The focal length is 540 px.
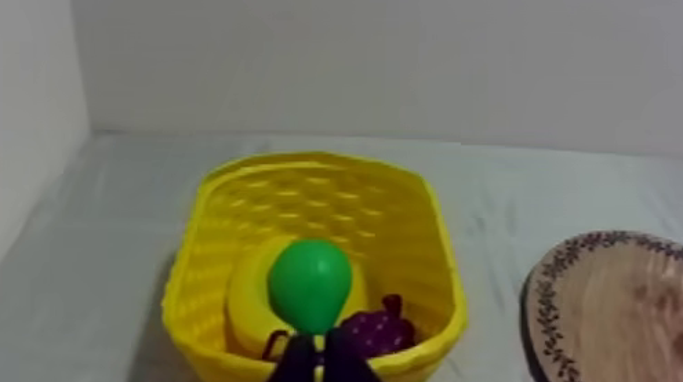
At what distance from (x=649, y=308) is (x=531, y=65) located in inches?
14.24

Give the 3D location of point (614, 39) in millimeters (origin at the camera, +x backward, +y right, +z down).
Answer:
(-648, 379, -212)

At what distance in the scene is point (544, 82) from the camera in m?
0.683

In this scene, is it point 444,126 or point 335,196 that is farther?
point 444,126

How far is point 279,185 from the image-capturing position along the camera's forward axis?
0.457m

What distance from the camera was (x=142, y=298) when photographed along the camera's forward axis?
0.448m

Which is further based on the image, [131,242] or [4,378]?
[131,242]

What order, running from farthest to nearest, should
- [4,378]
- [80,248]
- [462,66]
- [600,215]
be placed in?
1. [462,66]
2. [600,215]
3. [80,248]
4. [4,378]

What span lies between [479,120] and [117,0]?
1.665 feet

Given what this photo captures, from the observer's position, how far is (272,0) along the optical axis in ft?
2.067

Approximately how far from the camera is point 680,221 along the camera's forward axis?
575mm

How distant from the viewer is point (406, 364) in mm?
275

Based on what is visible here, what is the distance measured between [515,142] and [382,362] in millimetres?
535

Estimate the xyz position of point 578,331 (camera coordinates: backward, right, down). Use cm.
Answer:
(-42.2, 20.9, 12.0)

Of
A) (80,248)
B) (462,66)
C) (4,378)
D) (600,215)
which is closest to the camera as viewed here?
(4,378)

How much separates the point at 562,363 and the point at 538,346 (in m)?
0.025

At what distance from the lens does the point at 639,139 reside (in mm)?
721

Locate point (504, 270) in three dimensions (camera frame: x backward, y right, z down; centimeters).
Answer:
(-50.4, 16.0, 7.7)

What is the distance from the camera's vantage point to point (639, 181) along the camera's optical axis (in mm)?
653

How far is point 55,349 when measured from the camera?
1.267 ft

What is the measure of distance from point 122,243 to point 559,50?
0.592 meters

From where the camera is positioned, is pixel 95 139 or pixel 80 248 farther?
pixel 95 139

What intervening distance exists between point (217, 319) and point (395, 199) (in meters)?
0.175
